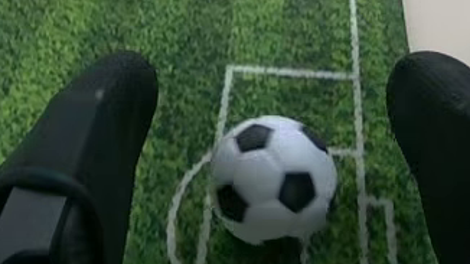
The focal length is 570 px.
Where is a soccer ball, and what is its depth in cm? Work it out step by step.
Pixel: (273, 169)
Endpoints: (212, 185), (334, 171)
Size in pixels = √((334 − 212)² + (185 − 171)²) = 123 px
Physical size ≈ 2.1 cm
Distance = focal length × physical size ÷ size in pixels = 570 × 2.1 ÷ 123 = 9.7 cm
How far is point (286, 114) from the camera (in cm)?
12.4
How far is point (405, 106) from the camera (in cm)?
10.4
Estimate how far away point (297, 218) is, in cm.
9.5
